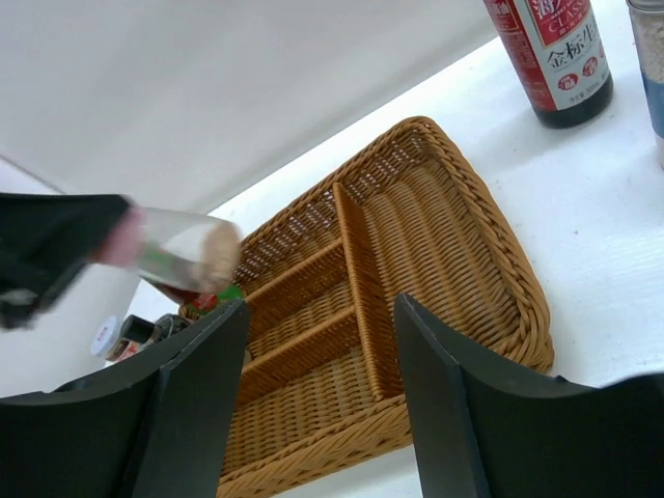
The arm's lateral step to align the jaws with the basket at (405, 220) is 81 millimetres right.
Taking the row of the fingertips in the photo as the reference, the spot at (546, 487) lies below it.
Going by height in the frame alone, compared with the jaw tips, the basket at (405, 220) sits higher.
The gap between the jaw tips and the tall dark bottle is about 291 millimetres.
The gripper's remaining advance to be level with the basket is 220 millimetres.
